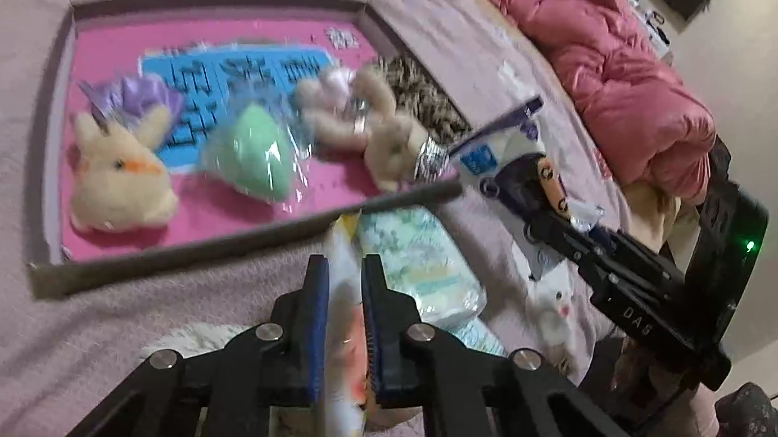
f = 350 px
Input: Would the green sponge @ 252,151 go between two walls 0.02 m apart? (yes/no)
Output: no
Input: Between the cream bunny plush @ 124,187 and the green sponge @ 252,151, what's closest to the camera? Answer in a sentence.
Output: Of the two, the cream bunny plush @ 124,187 and the green sponge @ 252,151, the one nearest the camera is the cream bunny plush.
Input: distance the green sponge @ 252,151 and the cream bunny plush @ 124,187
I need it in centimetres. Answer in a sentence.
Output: The straight-line distance between the green sponge @ 252,151 and the cream bunny plush @ 124,187 is 6.7 cm.
